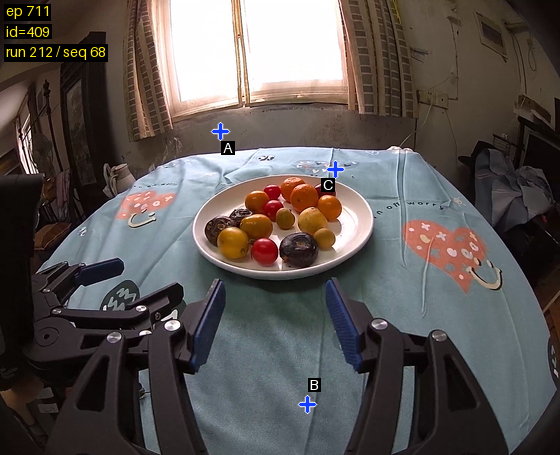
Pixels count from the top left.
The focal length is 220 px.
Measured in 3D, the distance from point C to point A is 0.912 metres.
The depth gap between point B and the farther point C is 0.317 metres.
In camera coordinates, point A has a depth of 1.110 metres.
